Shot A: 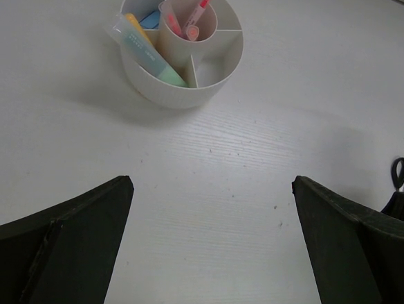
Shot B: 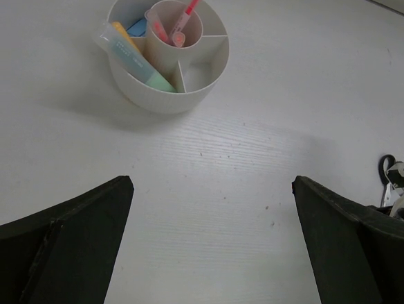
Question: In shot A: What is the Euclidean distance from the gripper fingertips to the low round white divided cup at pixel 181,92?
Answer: About 0.190 metres.

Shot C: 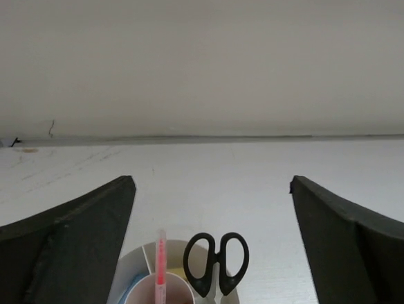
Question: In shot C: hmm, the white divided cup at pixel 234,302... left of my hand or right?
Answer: right

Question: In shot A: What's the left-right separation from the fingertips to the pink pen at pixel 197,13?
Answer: Should be 0.022 metres to the left.

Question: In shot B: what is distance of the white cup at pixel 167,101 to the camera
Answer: The white cup at pixel 167,101 sits about 0.331 metres away.

